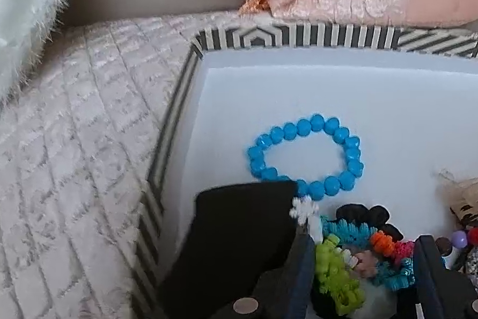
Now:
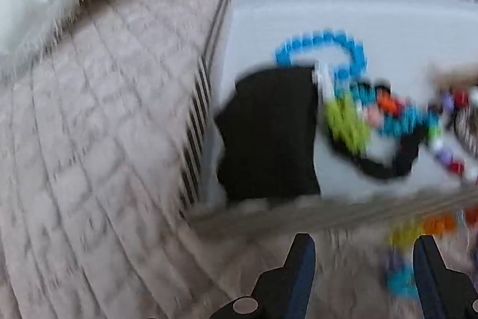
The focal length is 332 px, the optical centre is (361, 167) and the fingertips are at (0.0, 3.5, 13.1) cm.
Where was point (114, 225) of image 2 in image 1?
out of view
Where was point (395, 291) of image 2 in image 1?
out of view
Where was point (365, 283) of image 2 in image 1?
out of view
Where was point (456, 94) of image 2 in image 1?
[471, 232]
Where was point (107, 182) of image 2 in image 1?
[64, 295]
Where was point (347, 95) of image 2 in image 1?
[333, 235]
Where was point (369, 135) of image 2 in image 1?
[358, 291]
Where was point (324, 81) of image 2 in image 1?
[306, 216]
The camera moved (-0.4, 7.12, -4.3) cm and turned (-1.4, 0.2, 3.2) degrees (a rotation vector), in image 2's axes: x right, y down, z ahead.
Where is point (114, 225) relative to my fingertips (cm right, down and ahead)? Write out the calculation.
In image 1: out of view, so can't triangulate
Estimated depth ≈ 14.7 cm
Right of the camera ≈ -14.0 cm
Down from the camera ≈ 3.3 cm
From the fingertips = (right, down, depth) - fingertips = (-14.0, 3.3, 14.7) - (0.0, 3.5, 13.1) = (-14.0, -0.2, 1.6) cm
Between the fingers? no
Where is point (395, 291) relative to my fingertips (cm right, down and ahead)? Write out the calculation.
In image 1: out of view, so can't triangulate
Estimated depth ≈ 14.4 cm
Right of the camera ≈ 1.5 cm
Down from the camera ≈ 5.7 cm
From the fingertips = (right, down, depth) - fingertips = (1.5, 5.7, 14.4) - (0.0, 3.5, 13.1) = (1.5, 2.2, 1.3) cm
Between the fingers? no
